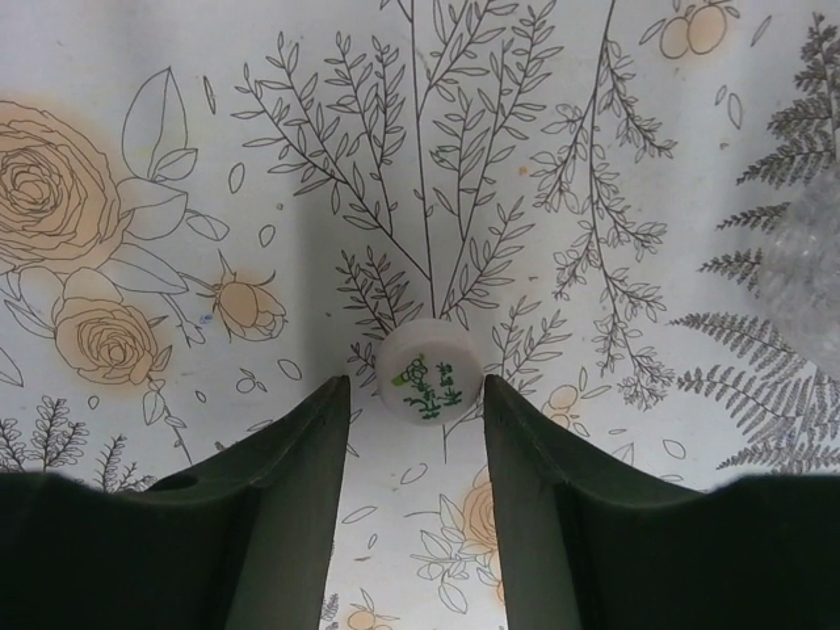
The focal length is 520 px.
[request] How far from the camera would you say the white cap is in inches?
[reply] Around 5.5 inches.
